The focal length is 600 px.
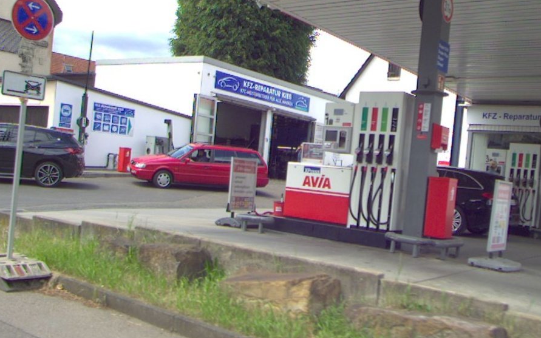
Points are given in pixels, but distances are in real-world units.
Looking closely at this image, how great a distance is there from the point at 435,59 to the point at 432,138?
1057 millimetres

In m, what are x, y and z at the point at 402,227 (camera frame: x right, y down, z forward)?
(1.94, 0.83, 8.58)

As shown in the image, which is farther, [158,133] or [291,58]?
[291,58]

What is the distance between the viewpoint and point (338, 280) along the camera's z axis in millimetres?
4668

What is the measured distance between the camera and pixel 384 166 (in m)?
8.56

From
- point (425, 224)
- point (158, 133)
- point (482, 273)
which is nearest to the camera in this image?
point (482, 273)

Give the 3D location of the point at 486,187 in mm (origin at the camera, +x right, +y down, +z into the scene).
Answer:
(4508, 373, 12168)

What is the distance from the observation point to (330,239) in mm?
8942

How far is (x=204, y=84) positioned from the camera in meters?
24.9

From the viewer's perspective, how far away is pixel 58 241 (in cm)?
722

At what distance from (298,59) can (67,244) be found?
111ft

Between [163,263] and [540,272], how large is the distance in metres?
5.01

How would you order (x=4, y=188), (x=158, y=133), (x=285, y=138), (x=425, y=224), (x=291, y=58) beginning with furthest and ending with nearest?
(x=291, y=58) > (x=285, y=138) > (x=158, y=133) > (x=4, y=188) > (x=425, y=224)

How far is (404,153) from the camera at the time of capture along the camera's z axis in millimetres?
8541

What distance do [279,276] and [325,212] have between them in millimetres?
4143

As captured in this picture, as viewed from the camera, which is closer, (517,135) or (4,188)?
(4,188)

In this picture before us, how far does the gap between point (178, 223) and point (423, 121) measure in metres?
4.59

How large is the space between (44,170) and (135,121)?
6568 millimetres

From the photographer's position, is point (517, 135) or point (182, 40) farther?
point (182, 40)

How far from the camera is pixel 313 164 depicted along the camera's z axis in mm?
9639

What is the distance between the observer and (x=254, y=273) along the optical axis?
5177mm

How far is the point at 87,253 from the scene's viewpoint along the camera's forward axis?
6.32 meters

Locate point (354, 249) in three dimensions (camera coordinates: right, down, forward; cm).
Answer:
(117, 107, 814)
